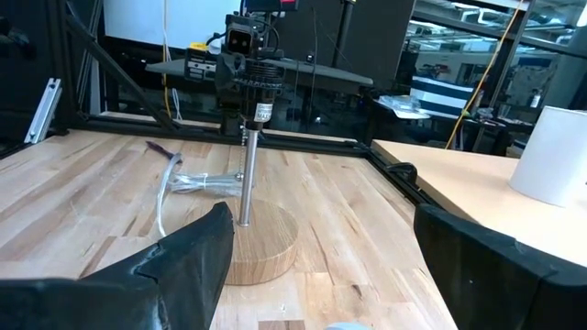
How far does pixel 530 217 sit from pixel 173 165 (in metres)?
0.773

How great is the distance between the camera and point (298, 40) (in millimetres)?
2089

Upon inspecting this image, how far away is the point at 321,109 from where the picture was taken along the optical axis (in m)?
2.731

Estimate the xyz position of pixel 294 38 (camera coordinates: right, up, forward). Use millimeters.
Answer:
(-34, 894, 2084)

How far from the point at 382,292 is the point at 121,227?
1.073 ft

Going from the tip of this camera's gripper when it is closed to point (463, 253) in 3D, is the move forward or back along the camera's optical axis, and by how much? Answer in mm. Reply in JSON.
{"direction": "back", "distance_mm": 30}

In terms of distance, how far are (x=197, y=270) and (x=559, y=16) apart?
4822 millimetres

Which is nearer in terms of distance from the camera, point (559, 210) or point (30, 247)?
point (30, 247)

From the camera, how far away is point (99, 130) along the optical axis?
67.6 cm

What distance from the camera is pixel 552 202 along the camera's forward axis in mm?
786

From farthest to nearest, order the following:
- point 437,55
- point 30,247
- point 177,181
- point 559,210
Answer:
point 437,55
point 559,210
point 177,181
point 30,247

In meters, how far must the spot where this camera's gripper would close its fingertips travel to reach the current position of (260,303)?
0.227

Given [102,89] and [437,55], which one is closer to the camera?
[102,89]

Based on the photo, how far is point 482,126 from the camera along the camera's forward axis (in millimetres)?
2406

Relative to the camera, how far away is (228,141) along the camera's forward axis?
73.4 centimetres

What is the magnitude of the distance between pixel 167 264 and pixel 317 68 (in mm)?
1133

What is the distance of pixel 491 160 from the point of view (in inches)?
44.54

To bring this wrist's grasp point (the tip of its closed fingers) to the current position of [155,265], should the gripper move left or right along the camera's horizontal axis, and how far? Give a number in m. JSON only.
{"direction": "left", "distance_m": 0.041}

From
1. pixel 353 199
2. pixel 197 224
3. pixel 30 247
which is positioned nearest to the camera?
pixel 197 224

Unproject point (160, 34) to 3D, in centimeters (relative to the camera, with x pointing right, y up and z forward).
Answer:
(-121.9, 114.9, 257.1)

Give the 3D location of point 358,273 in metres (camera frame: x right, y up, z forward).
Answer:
(0.072, -0.132, 0.363)

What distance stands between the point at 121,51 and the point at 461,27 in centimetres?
356.6

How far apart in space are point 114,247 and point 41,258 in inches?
2.52

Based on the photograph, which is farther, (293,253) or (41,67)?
(41,67)

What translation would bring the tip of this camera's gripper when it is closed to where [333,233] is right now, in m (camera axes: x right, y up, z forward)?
(0.039, -0.081, 0.332)

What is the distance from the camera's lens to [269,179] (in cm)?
58.4

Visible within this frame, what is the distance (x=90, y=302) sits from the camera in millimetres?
42
